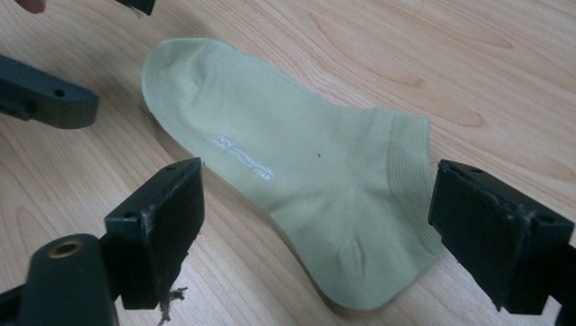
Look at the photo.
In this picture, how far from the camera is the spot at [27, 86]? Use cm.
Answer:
~11.7 cm.
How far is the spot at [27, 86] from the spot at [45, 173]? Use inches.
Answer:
~3.4 in.
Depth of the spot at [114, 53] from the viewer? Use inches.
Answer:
~8.7 in.
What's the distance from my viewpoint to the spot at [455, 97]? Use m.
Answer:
~0.178 m.
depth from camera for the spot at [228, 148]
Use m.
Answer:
~0.166 m.
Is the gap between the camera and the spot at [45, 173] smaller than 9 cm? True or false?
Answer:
False.
